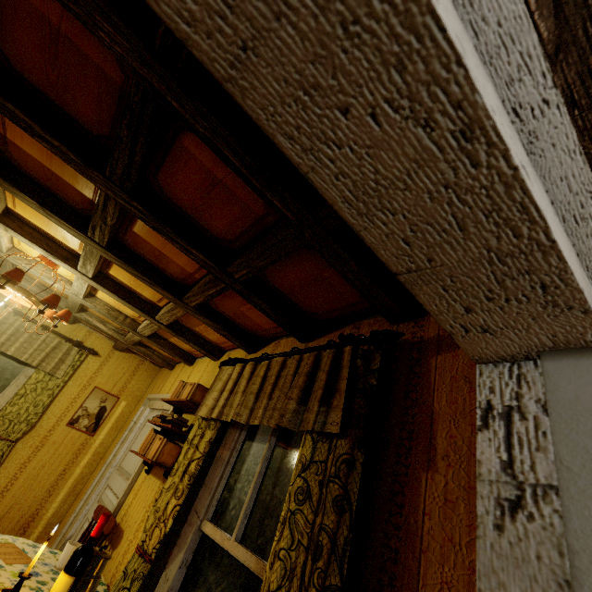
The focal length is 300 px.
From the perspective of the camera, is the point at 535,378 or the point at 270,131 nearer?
the point at 270,131

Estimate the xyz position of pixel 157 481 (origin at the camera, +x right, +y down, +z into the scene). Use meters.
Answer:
(-1.31, 1.76, 2.81)

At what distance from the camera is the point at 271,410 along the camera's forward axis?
180 cm

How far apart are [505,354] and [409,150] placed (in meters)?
0.49

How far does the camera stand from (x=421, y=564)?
3.34 feet

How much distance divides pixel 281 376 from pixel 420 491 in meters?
1.03

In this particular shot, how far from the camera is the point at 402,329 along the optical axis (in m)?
1.74

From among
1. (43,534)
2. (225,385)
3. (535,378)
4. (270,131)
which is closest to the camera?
(270,131)

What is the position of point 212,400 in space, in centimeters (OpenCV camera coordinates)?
(-70, 88, 248)

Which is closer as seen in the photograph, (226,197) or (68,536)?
(226,197)

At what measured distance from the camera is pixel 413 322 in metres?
1.71

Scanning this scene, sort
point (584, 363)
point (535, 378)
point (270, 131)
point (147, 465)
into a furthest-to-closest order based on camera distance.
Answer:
point (147, 465) > point (535, 378) > point (584, 363) > point (270, 131)

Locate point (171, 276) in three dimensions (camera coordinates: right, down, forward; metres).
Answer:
(-1.09, -0.17, 2.58)

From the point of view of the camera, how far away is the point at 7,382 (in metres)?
4.28

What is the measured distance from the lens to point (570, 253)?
1.50ft

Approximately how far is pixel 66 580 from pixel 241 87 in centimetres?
231

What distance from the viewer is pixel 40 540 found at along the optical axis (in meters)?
4.03

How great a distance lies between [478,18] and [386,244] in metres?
0.29

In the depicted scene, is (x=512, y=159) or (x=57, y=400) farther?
(x=57, y=400)

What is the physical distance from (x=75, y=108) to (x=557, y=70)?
1989mm

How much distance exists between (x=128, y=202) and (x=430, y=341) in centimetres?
190

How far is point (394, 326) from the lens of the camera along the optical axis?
5.93 ft

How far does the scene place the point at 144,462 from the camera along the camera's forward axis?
3.05 m
